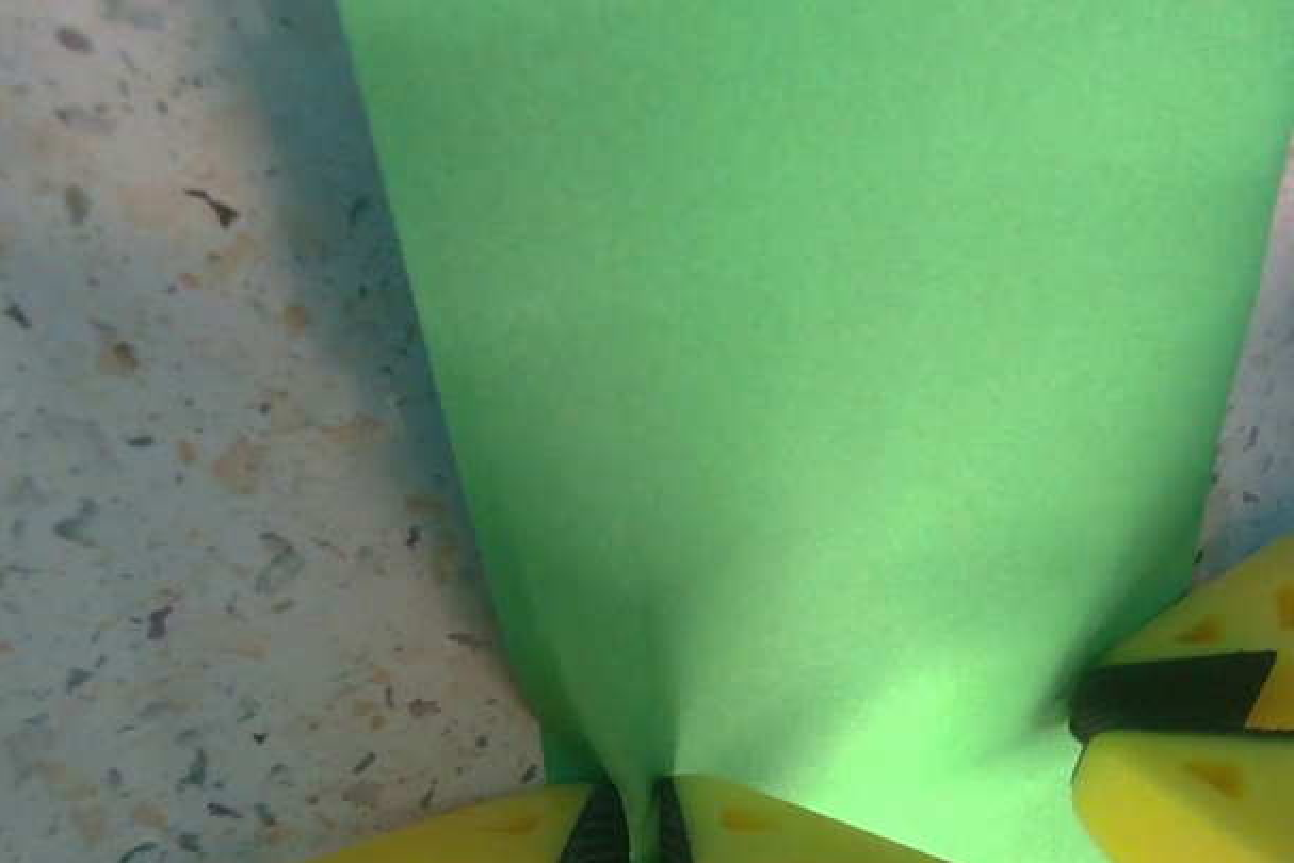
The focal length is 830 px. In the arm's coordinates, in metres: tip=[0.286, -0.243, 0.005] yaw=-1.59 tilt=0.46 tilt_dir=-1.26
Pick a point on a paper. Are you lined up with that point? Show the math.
Paper: pixel (826, 384)
Spot straight below the gripper: (623, 815)
Gap right in the image ~ 0.021 m
Gap up in the image ~ 0.047 m
Image right, in the arm's axes = (cos(yaw), sin(yaw)) = (cos(-1.59), sin(-1.59)) = (-0.019, -1.000)
Image up, in the arm's axes = (-sin(yaw), cos(yaw)) = (1.000, -0.019)
Move = gap right * image right + gap up * image up = 0.021 * (-0.019, -1.000) + 0.047 * (1.000, -0.019) = (0.047, -0.022) m
Target = tip + move = (0.286, -0.243) + (0.047, -0.022) = (0.333, -0.265) m
Distance to move = sqrt(0.047**2 + (-0.022)**2) = 0.052 m
Lined up (within 0.02 m)? 0.052 >= 0.02, so no
